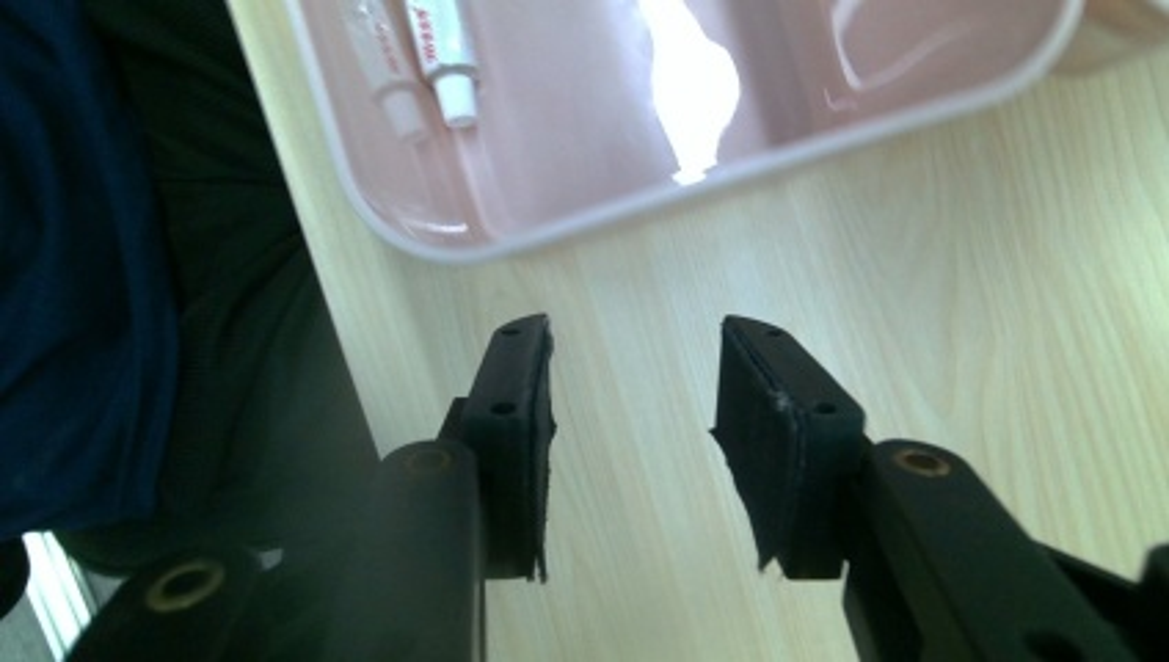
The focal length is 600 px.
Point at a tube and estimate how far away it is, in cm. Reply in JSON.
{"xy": [445, 48], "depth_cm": 24.3}
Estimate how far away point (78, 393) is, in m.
0.293
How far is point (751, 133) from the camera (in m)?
0.245
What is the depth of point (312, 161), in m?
0.253
